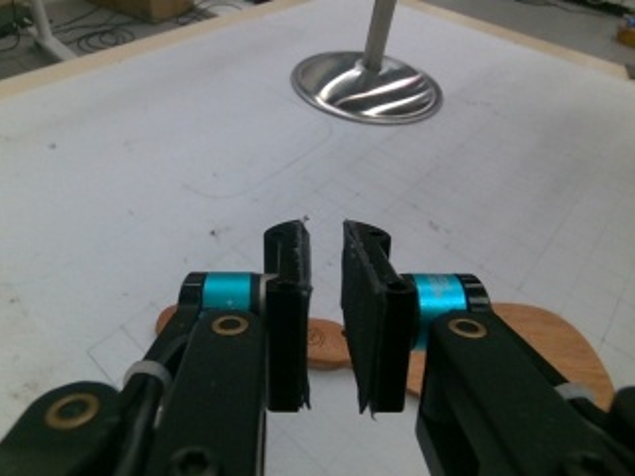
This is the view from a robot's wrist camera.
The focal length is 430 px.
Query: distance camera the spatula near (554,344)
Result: Estimated at 23.6 centimetres.
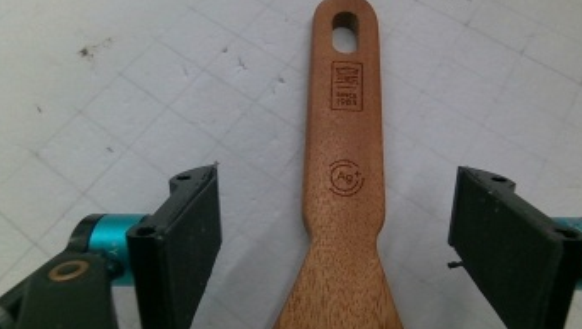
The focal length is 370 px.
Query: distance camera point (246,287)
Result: Estimated at 10.8 centimetres.
